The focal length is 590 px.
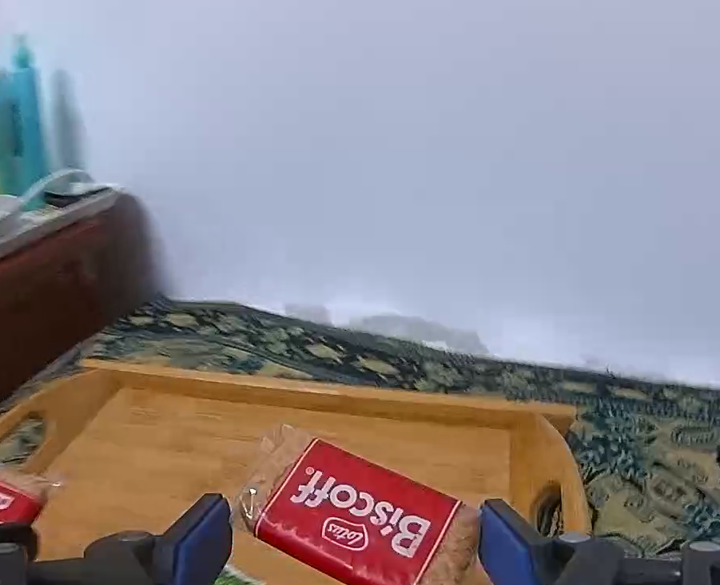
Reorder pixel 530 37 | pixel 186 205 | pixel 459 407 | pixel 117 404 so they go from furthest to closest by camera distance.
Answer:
pixel 186 205 > pixel 530 37 > pixel 117 404 > pixel 459 407

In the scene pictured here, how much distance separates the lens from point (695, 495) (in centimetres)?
32.4

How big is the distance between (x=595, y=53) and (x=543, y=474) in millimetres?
353

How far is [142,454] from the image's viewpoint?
36.0 cm

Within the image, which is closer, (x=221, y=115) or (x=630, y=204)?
(x=630, y=204)

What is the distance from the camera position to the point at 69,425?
1.245 ft

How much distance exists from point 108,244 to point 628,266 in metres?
0.57

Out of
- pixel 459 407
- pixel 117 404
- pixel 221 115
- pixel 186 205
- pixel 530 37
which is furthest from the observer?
pixel 186 205

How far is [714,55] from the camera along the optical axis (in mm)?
416

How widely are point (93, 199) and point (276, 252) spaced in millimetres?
209

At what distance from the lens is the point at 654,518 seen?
0.31 meters

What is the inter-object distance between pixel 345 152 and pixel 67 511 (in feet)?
1.30

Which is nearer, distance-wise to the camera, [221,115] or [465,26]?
[465,26]

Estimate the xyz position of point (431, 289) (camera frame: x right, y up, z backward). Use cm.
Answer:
(6.9, 0.3, -57.9)

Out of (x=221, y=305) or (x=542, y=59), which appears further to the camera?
(x=221, y=305)

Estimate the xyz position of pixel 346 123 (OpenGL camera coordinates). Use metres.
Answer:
(-0.012, 0.160, -0.548)

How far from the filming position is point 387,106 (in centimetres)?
53.0

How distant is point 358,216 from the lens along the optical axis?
578 mm

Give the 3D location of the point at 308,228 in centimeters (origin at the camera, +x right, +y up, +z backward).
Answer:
(-5.1, 6.5, -59.9)

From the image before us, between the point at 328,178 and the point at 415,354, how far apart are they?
192 mm

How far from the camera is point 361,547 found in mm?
129

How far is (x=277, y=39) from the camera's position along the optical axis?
0.54 meters

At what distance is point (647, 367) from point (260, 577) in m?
0.43
